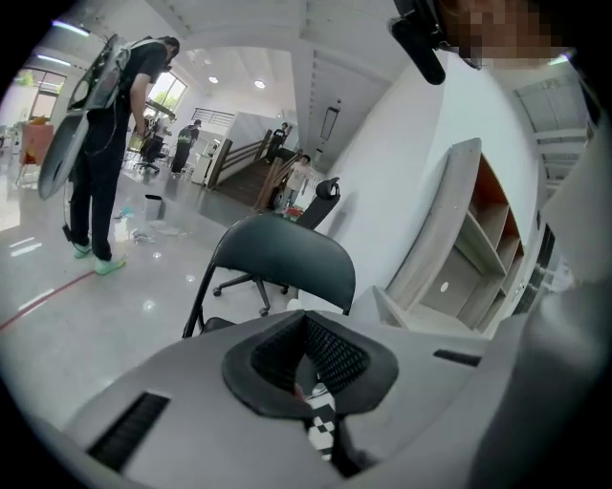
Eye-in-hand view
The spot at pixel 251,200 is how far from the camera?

3.65 metres

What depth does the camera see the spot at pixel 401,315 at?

0.31 metres

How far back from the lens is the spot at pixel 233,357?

0.05 metres

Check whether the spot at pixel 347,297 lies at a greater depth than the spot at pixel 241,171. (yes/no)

no

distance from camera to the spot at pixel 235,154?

3.44 metres

